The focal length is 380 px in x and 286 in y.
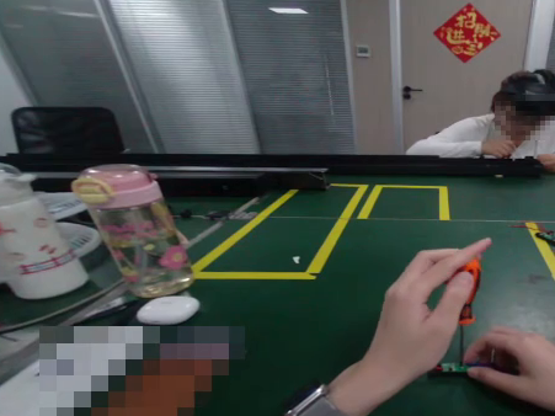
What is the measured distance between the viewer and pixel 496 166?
1.034 meters

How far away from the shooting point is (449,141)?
1179 millimetres

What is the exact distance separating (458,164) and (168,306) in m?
0.919

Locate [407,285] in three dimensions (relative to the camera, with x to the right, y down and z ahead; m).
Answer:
(0.091, 0.077, 0.268)

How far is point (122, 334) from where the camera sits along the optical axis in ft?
1.660

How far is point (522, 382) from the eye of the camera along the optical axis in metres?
0.255

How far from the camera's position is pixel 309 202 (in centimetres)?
93.9

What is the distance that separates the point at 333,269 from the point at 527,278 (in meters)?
0.291

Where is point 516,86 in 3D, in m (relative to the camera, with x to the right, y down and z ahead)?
(0.676, -0.492, 0.974)

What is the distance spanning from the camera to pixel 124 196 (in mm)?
523

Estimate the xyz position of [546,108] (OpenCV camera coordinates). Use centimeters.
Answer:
(75.4, -40.2, 92.7)

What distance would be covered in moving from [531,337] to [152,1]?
4090mm

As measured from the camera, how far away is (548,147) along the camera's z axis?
3.692 ft

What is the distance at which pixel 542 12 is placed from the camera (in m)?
2.189

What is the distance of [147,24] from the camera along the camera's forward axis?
370.2 centimetres
